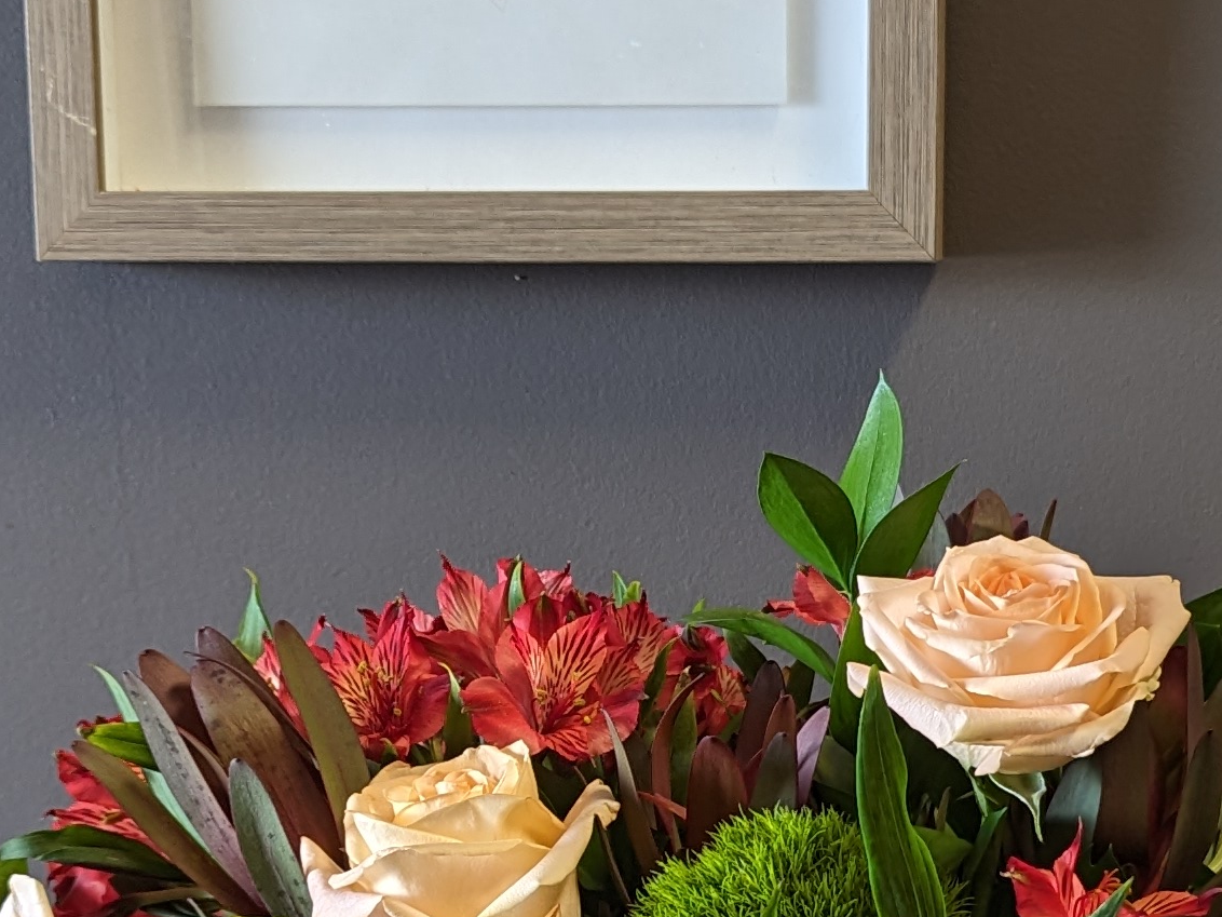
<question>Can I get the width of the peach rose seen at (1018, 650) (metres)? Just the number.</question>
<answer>0.067</answer>
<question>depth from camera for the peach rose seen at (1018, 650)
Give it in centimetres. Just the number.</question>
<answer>79.1</answer>
